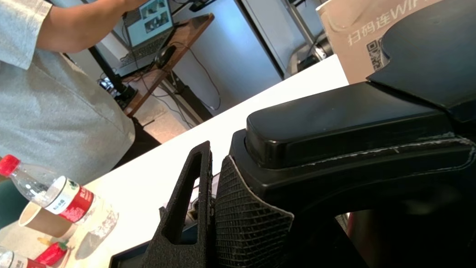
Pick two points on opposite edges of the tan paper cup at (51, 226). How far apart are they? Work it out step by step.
Real size ≈ 10.9 cm
Edge pixels: (22, 212), (70, 236)
Apparent size = sqrt((70 - 22)^2 + (236 - 212)^2) = 54 px
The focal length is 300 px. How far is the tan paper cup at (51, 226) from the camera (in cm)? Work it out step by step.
Depth = focal length * real size / apparent size = 300 * 10.9 / 54 = 60.6 cm
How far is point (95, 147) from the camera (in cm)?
84.7
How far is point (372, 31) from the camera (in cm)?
29.6
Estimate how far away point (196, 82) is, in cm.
178.4
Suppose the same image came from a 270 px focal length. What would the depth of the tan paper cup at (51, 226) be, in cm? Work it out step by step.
Depth = focal length * real size / apparent size = 270 * 10.9 / 54 = 54.5 cm
